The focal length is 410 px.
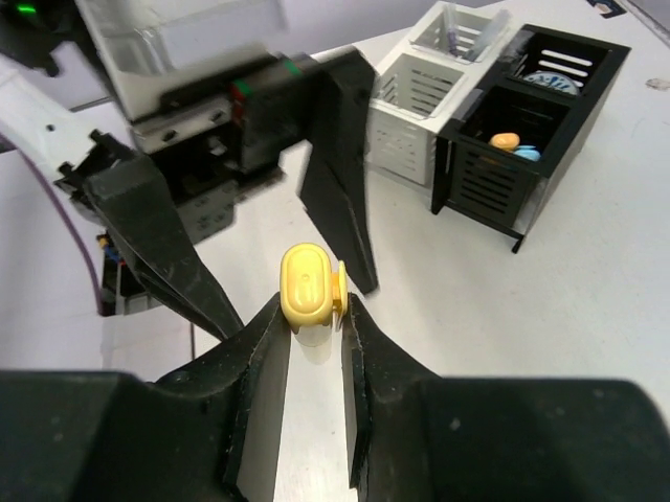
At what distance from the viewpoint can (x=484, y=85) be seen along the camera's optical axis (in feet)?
1.323

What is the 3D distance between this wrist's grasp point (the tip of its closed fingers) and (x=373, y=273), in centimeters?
8.4

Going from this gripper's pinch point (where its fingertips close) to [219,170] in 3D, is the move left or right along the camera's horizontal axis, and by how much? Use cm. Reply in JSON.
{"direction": "left", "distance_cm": 4.9}

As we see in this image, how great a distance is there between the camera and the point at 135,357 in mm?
463

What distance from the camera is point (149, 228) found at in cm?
15.0

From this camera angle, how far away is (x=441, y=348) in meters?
0.415

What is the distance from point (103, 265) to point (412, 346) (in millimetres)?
412

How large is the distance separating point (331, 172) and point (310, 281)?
101mm

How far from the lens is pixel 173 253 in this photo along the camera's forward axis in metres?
0.162

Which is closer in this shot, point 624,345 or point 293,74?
point 293,74

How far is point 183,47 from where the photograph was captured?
10.9cm

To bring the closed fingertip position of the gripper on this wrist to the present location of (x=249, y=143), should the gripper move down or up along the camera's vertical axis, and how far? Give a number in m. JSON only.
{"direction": "up", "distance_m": 0.066}

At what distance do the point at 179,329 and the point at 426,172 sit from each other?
33.5cm

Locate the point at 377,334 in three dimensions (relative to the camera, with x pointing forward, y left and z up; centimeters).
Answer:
(10.4, -1.1, -1.9)

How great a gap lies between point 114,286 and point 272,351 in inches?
19.04

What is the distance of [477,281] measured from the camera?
44.3cm

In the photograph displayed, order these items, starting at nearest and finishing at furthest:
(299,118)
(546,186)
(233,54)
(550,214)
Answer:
1. (233,54)
2. (299,118)
3. (546,186)
4. (550,214)

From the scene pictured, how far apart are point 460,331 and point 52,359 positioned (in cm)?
47.1

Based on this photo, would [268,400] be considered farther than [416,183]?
No

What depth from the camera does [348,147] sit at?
189 mm

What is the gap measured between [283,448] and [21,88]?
0.418m

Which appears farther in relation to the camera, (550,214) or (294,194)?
(294,194)

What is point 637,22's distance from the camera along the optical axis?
59.7 centimetres

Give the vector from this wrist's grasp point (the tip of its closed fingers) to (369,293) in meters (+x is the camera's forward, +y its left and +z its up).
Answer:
(0.091, -0.026, -0.005)

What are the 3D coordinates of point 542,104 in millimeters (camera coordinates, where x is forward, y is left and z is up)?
(386, -197, 146)

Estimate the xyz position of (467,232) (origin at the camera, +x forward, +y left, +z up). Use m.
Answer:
(0.474, -0.153, 0.028)

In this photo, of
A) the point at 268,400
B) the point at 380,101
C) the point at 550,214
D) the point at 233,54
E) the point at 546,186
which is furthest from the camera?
the point at 550,214
